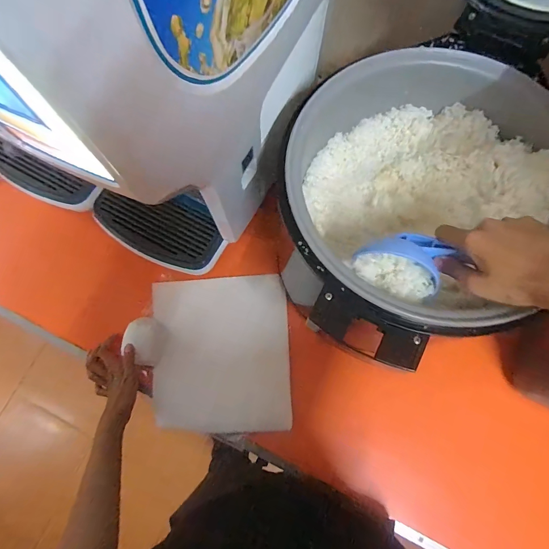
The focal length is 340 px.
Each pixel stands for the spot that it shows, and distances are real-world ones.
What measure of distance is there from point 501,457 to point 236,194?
2.296ft

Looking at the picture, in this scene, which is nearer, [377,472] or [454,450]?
[454,450]

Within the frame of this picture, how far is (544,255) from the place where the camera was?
0.975ft

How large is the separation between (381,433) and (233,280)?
52.7 centimetres

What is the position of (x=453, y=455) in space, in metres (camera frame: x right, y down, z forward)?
(0.380, 0.384, 0.728)

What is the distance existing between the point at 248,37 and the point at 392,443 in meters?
0.850

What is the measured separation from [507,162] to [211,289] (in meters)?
0.507

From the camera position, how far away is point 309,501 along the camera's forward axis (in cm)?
49.1

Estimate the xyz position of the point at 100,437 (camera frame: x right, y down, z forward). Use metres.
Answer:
(-0.281, 0.262, 0.552)

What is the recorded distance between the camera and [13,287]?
103.9cm

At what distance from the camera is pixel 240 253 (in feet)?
2.392

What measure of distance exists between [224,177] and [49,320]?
3.296 ft

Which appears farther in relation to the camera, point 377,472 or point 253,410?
point 377,472

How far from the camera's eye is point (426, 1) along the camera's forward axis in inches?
24.68

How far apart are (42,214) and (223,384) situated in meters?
0.767

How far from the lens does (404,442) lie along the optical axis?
0.800 meters

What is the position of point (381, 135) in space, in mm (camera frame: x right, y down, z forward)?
(168, -216, 535)

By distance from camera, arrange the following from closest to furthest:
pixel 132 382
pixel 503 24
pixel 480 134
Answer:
pixel 503 24
pixel 480 134
pixel 132 382

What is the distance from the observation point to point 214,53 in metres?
0.289

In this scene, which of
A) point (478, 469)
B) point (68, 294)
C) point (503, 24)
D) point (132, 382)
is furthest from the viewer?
point (68, 294)

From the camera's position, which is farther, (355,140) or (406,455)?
(406,455)

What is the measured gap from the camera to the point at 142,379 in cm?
61.0

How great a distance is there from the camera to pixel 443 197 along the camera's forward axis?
0.495 meters
